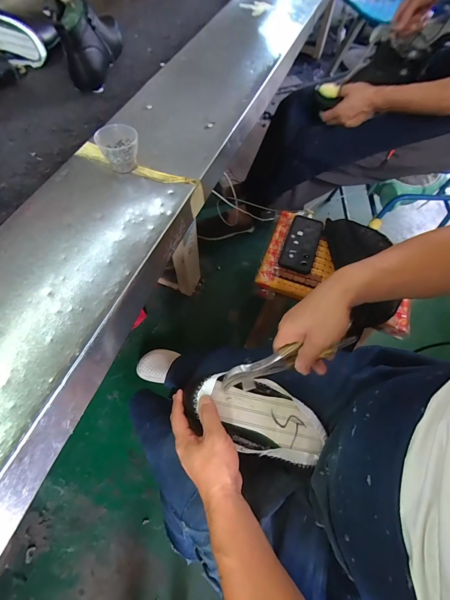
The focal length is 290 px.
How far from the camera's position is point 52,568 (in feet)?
2.574

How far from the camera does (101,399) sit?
0.990 metres

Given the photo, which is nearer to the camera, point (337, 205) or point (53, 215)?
point (53, 215)

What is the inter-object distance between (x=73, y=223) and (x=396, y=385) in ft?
1.693

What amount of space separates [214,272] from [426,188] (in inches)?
32.52

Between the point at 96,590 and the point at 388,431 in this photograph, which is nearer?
the point at 388,431

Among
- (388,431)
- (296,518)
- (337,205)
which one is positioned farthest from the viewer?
(337,205)

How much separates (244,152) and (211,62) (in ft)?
2.395

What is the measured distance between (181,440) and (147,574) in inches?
27.86

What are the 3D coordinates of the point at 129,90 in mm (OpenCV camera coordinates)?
(-227, -497, 683)

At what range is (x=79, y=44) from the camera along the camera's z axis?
57.2 cm

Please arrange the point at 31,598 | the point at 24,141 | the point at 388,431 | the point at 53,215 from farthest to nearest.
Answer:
1. the point at 31,598
2. the point at 24,141
3. the point at 53,215
4. the point at 388,431

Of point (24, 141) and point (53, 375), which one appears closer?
point (53, 375)

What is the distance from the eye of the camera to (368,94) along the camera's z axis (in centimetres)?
74.7

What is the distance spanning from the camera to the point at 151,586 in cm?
76.8

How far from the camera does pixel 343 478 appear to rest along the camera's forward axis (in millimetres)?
345

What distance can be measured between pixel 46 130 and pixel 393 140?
84.9 centimetres

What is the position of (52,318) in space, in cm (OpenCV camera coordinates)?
(-22.0, 2.4, 36.7)

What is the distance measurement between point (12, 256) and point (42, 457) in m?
0.264

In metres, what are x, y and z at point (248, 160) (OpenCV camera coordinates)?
(0.114, -0.683, 1.409)

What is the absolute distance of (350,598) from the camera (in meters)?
0.314

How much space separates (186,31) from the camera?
81.8 centimetres

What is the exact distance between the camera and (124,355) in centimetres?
104.4
